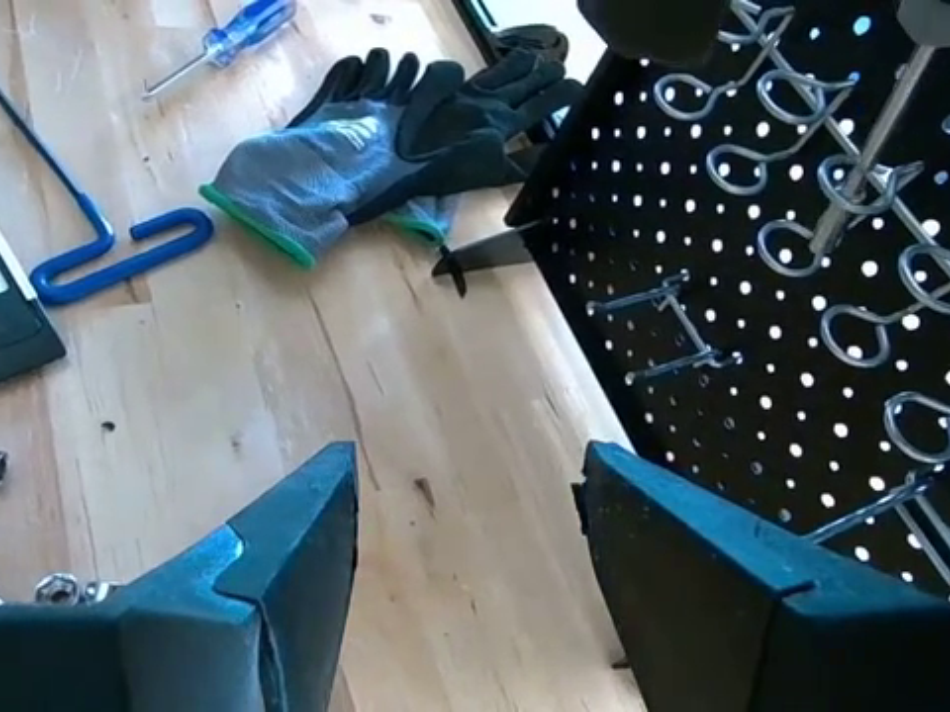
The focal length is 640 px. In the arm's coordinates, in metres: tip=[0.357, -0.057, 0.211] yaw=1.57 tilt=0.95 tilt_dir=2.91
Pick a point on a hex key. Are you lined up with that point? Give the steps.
Hex key: pixel (92, 212)
Going straight down, the gripper lands at: (287, 644)
Offset right in the image ≈ -0.136 m
Offset up in the image ≈ 0.215 m
Image right, in the arm's axes = (cos(yaw), sin(yaw)) = (cos(1.57), sin(1.57)) = (0.001, 1.000)
Image up, in the arm's axes = (-sin(yaw), cos(yaw)) = (-1.000, 0.001)
Move = offset right * image right + offset up * image up = -0.136 * (0.001, 1.000) + 0.215 * (-1.000, 0.001) = (-0.215, -0.136) m
New position = tip + move = (0.357, -0.057) + (-0.215, -0.136) = (0.142, -0.193) m
Length of the move = sqrt((-0.215)^2 + (-0.136)^2) = 0.254 m
Lined up (within 0.02 m)? 0.254 >= 0.02, so no
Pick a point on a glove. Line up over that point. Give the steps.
Glove: pixel (365, 139)
Going straight down, the gripper lands at: (287, 644)
Offset right in the image ≈ 0.012 m
Offset up in the image ≈ 0.304 m
Image right, in the arm's axes = (cos(yaw), sin(yaw)) = (cos(1.57), sin(1.57)) = (0.001, 1.000)
Image up, in the arm's axes = (-sin(yaw), cos(yaw)) = (-1.000, 0.001)
Move = offset right * image right + offset up * image up = 0.012 * (0.001, 1.000) + 0.304 * (-1.000, 0.001) = (-0.304, 0.012) m
New position = tip + move = (0.357, -0.057) + (-0.304, 0.012) = (0.053, -0.045) m
Length of the move = sqrt((-0.304)^2 + 0.012^2) = 0.304 m
Lined up before the move (within 0.02 m)? 0.304 >= 0.02, so no
